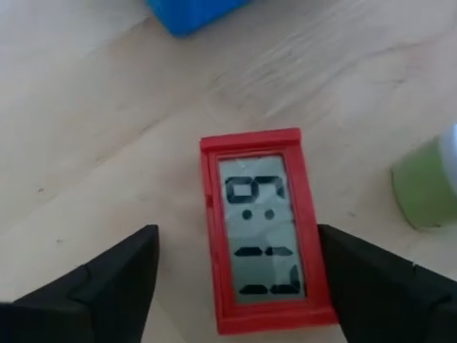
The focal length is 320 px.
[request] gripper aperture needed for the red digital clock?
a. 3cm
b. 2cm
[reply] a
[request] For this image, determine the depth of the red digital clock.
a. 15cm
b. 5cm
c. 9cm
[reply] c
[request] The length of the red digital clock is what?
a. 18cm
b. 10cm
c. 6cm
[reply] c
